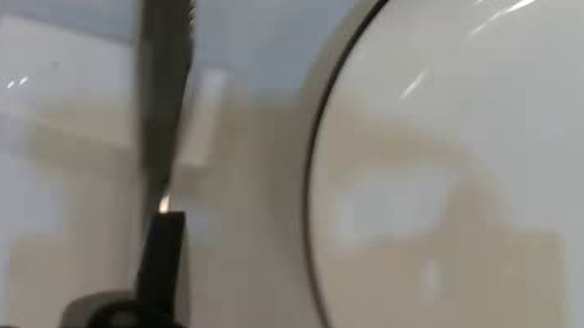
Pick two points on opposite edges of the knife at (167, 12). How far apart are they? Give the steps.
True size ≈ 1.6 cm
Edge pixels: (140, 11), (192, 13)
Apparent size = √((192 − 140)² + (13 − 11)²) = 52 px
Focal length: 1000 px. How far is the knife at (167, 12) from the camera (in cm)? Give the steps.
Distance from the camera = focal length × true size ÷ apparent size = 1000 × 1.6 ÷ 52 = 30.8 cm
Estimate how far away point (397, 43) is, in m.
0.281
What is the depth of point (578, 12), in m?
0.290
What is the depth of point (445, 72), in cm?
29.2
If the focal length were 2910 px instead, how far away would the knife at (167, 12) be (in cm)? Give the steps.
Distance from the camera = focal length × true size ÷ apparent size = 2910 × 1.6 ÷ 52 = 89.5 cm
